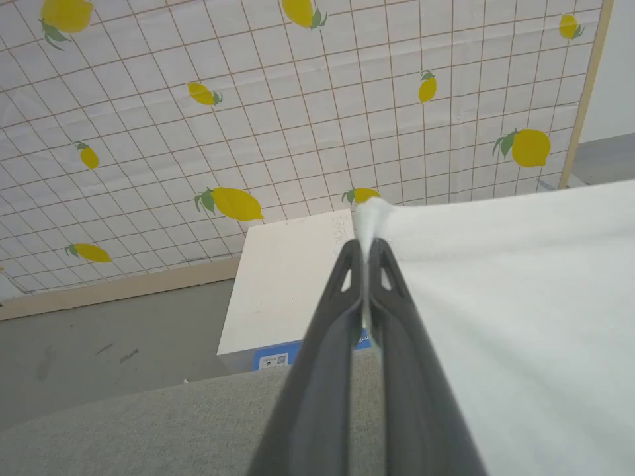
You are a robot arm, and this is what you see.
Q1. How far is the point at (x=287, y=82) from me, looking through this camera? Reply in plain English.
A1. It's roughly 0.520 metres from the lens.

Q2. Please tell me the depth of the point at (x=533, y=102) as seen from the camera. Reply in plain English.
A2. Roughly 0.534 metres.

Q3. camera to the point at (x=248, y=178) distance pls
Reply in plain English.
A3. Roughly 0.634 metres.

Q4. in the picture how much farther away the point at (x=596, y=135) is than the point at (x=301, y=154)
Reply in plain English.
A4. Roughly 0.145 metres farther from the camera.

